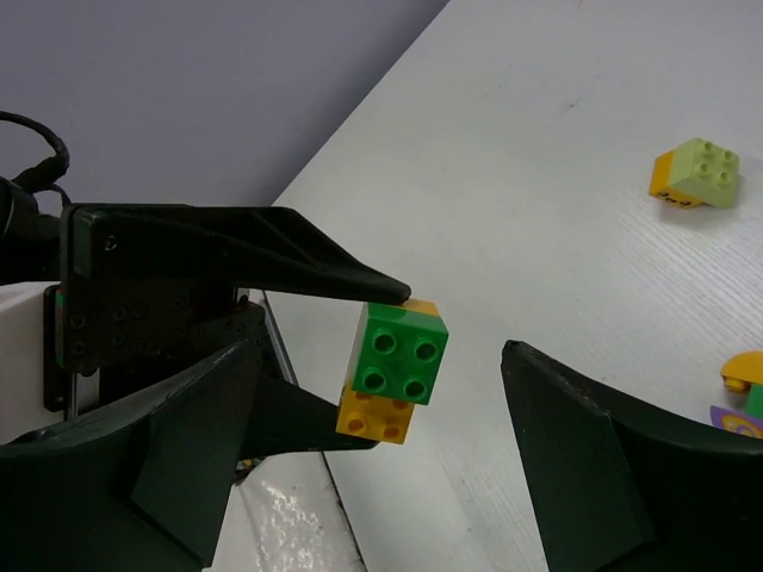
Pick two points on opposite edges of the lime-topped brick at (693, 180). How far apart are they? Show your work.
True size ~ 4.9 cm
Opposite edges: (693, 207), (695, 139)
Apparent size = sqrt((695 - 693)**2 + (207 - 139)**2) = 68 px
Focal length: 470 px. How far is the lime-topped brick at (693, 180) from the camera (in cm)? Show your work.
Depth = focal length * true size / apparent size = 470 * 4.9 / 68 = 33.9 cm
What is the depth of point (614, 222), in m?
0.383
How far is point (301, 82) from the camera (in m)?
0.667
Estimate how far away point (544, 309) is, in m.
0.394
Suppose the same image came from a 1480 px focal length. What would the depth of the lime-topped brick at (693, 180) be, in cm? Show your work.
Depth = focal length * true size / apparent size = 1480 * 4.9 / 68 = 106.6 cm
